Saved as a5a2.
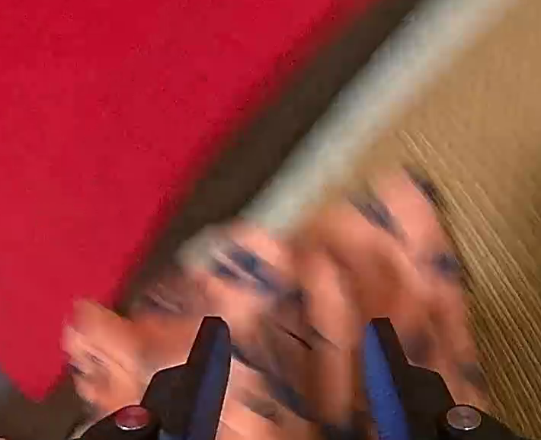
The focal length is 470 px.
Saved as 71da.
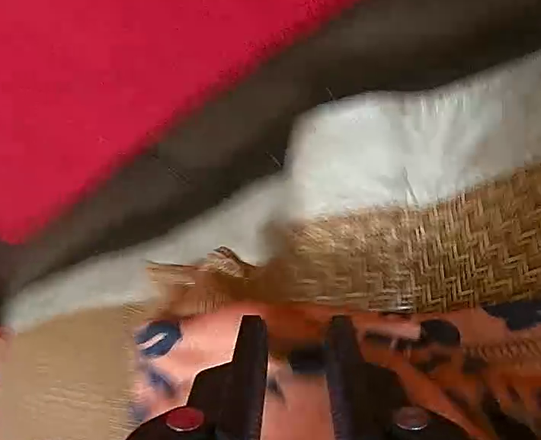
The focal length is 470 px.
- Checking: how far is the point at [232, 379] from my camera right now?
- ~3.7 in
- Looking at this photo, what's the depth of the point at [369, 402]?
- ~3.3 in
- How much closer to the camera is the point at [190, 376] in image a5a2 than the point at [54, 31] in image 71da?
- 7.8 in
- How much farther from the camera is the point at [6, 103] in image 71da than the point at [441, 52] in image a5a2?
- 2.7 in
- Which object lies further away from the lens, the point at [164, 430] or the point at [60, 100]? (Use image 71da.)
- the point at [60, 100]
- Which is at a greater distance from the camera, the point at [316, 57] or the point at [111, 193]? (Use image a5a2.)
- the point at [111, 193]
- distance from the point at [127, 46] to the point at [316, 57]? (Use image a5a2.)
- ~7.1 in
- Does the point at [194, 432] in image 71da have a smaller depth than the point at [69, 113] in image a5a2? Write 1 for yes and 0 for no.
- 1
